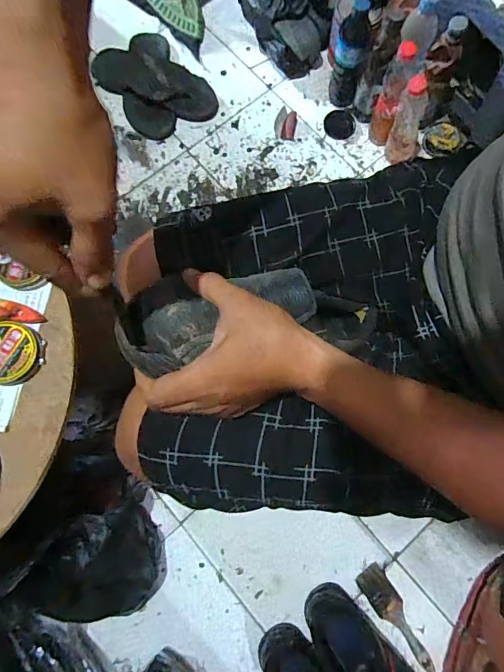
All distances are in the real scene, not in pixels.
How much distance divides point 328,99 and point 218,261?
789mm

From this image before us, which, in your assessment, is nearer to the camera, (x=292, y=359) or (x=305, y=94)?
(x=292, y=359)

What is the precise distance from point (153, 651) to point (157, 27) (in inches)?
52.53

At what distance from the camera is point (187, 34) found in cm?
103.5

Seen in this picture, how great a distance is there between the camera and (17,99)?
182mm

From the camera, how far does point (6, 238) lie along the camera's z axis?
220mm

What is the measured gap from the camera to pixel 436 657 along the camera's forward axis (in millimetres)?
716

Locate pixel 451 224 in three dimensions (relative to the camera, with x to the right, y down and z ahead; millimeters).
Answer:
(171, -95, 349)

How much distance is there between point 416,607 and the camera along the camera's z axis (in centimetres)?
73.8

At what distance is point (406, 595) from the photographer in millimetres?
742

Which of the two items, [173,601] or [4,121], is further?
[173,601]

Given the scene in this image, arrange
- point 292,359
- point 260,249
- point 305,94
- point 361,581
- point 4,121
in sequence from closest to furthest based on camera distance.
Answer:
point 4,121
point 292,359
point 260,249
point 361,581
point 305,94

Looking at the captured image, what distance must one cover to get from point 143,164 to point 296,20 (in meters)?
0.466

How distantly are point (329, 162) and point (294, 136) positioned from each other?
102 millimetres

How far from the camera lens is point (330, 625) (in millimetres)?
729

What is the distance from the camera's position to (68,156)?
0.654ft

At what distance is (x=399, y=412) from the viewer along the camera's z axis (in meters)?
0.303

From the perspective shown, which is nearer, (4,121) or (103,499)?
(4,121)

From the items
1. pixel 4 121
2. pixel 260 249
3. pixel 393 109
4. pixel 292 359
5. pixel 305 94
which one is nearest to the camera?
pixel 4 121

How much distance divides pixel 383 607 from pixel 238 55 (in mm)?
1216

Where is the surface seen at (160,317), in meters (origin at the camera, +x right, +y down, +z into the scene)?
(-0.065, -0.014, 0.322)

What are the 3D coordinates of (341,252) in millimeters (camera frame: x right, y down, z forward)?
(91, -83, 416)

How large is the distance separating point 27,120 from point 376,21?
3.217ft
